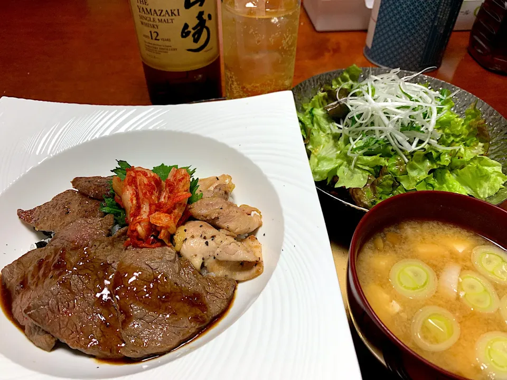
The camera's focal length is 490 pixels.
**Question:** what depth is the sliced chicken meat near [218, 251] at
Give it in mm. Digits only.
**Answer:** 325

**Question:** what depth is the sliced green onion in soup near [434, 329] at
Give it in mm. Digits only.
**Answer:** 254

**Question:** what depth is the shredded white scallion near [392, 115] at
Give it in mm. Digits only.
**Answer:** 421

**Question:** what depth is the surface at [308, 302] at
Give it in mm. Digits only.
**Answer:** 283

**Question:** what depth is the surface at [141, 270] at
Give it in mm. Digits only.
**Answer:** 299

**Question:** what depth is the surface at [1, 322] at
Give it in mm. Digits only.
**Answer:** 299

**Question:** Has the surface at [168, 312] got more than 500 millimeters of space between it and the camera? Write 1 for yes and 0 for no.
**Answer:** 0

